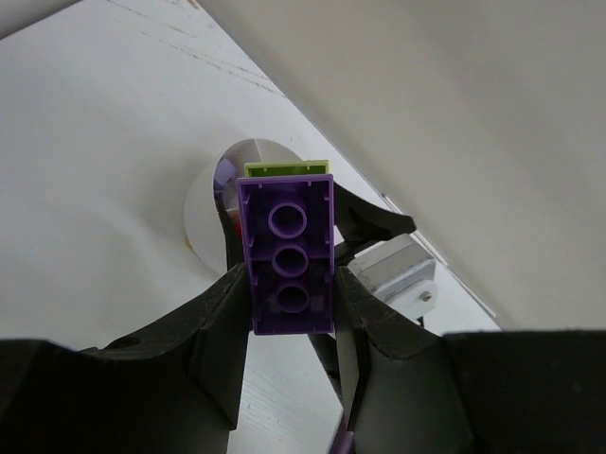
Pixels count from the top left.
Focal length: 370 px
i need the depth for pixel [35, 306]
0.311 m.
How far back from the lens is pixel [534, 342]?
0.033 m.
distance camera pixel [325, 110]
0.628 m.
Quick one: depth of pixel [2, 107]?
0.337 m.
